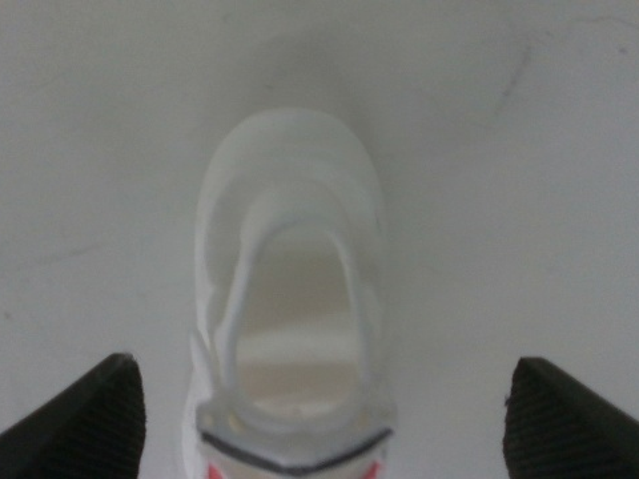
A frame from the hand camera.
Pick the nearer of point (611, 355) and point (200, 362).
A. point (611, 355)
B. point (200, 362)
B
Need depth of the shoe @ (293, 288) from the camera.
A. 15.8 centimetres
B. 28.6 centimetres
A
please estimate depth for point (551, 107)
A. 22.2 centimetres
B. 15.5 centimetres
B
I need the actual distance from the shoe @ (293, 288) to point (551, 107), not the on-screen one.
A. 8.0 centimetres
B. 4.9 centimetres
A
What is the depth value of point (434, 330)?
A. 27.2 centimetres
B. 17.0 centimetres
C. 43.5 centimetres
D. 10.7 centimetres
B
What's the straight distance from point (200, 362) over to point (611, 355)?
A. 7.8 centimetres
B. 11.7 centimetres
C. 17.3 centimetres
B
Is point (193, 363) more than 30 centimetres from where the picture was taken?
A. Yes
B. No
B
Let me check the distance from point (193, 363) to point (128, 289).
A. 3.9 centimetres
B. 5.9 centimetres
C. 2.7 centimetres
C
